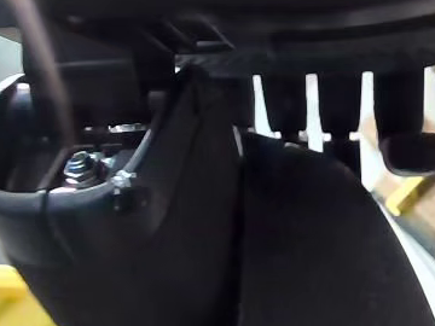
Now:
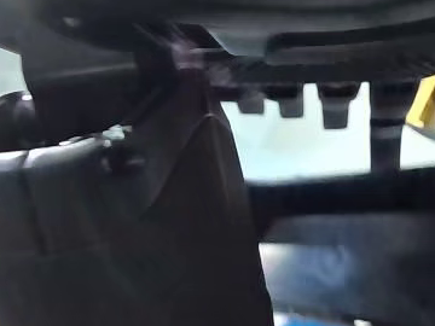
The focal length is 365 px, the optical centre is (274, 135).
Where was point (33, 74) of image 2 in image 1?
on the gripper
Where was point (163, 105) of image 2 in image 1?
on the gripper
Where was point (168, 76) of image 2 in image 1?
on the gripper
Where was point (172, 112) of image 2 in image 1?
on the gripper
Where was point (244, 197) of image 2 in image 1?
on the gripper
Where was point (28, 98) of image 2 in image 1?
on the gripper
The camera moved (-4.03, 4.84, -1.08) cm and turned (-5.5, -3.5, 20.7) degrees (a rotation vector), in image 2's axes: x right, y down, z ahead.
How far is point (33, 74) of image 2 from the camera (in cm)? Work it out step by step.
Match in image 1: it moves with the camera, so can't triangulate
Estimated depth ≈ 6.2 cm
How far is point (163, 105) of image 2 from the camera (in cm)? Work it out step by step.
Match in image 1: it moves with the camera, so can't triangulate
Estimated depth ≈ 6.3 cm
